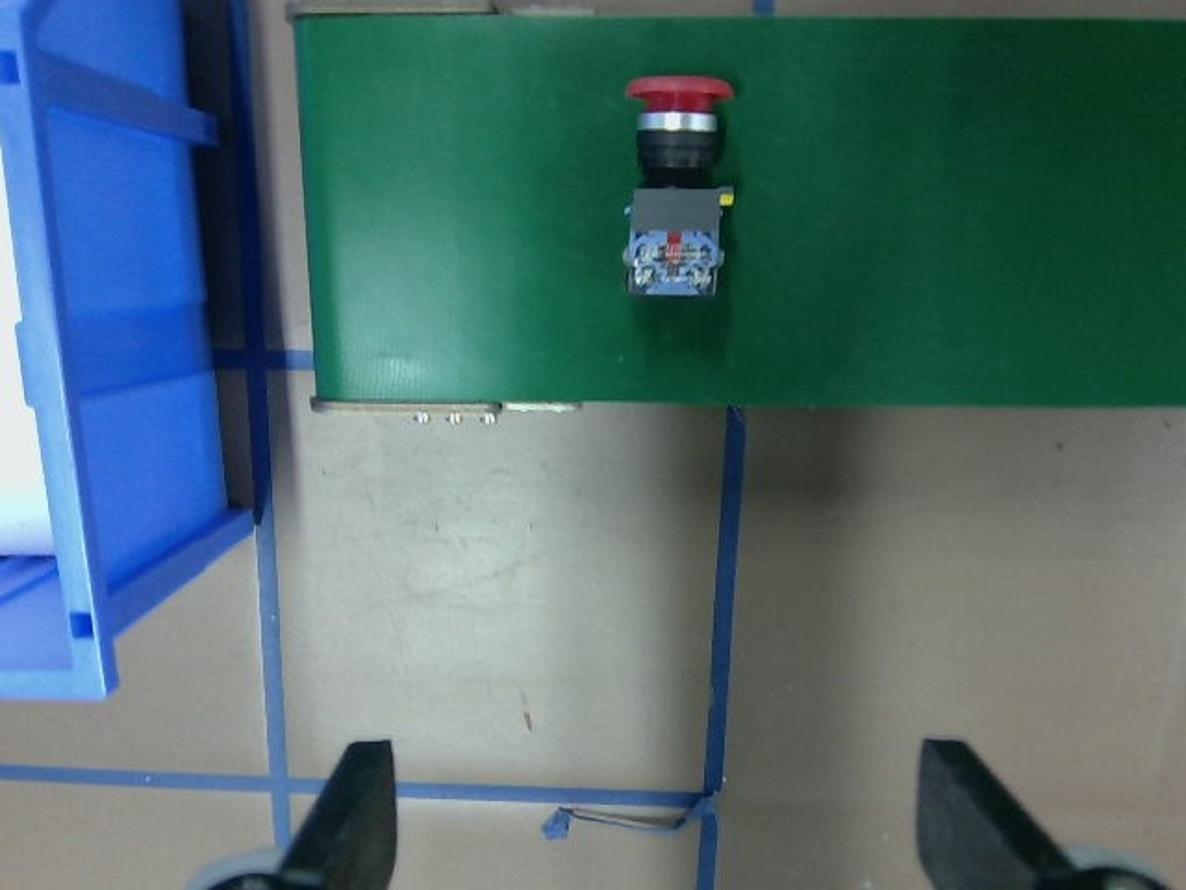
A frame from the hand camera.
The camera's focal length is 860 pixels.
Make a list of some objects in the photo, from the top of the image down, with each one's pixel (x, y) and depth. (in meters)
red emergency stop button: [660, 93]; 0.330 m
blue plastic bin: [99, 130]; 0.323 m
green conveyor belt: [927, 212]; 0.341 m

